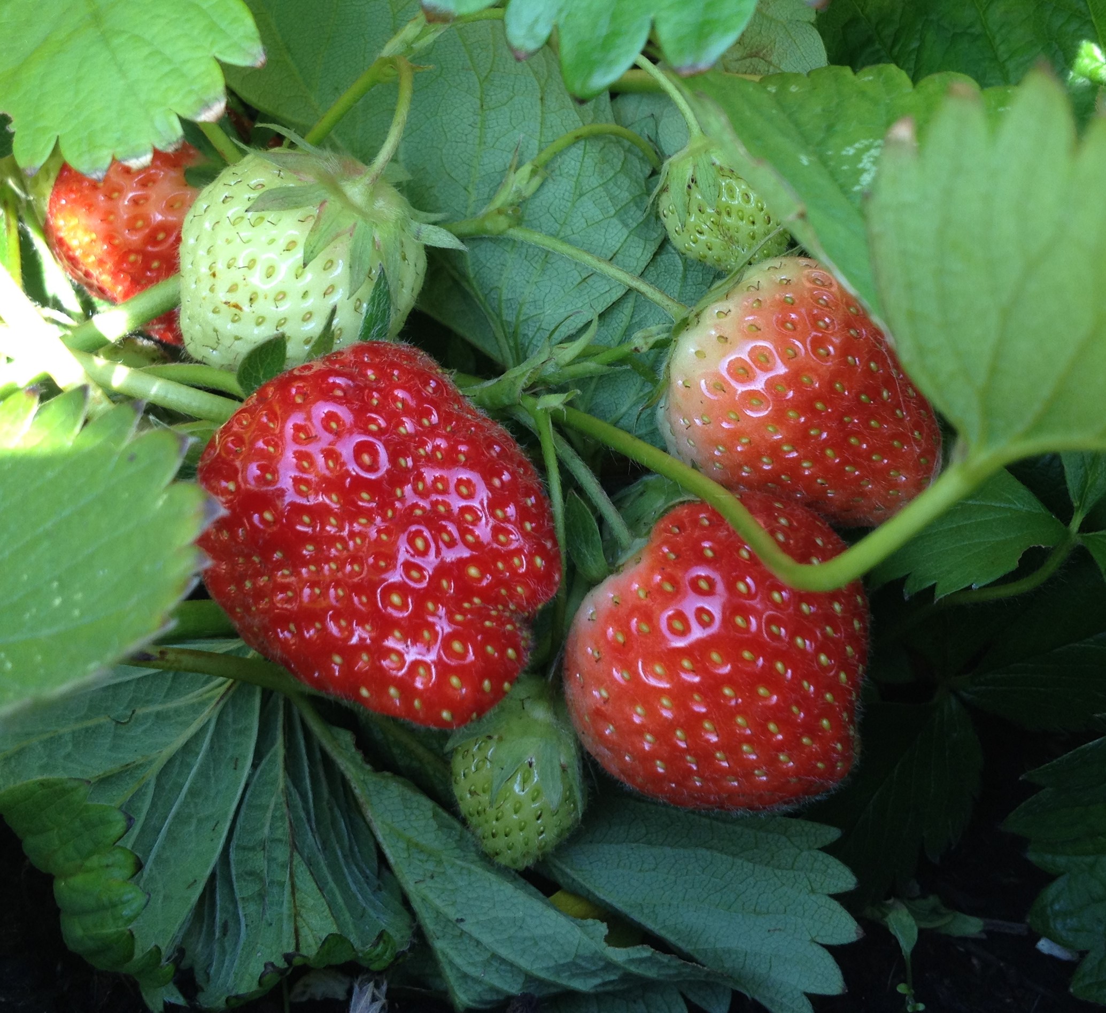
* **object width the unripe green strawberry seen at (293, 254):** 2.7 centimetres
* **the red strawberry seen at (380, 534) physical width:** 3.9 centimetres
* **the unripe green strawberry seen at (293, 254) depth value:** 17.3 centimetres
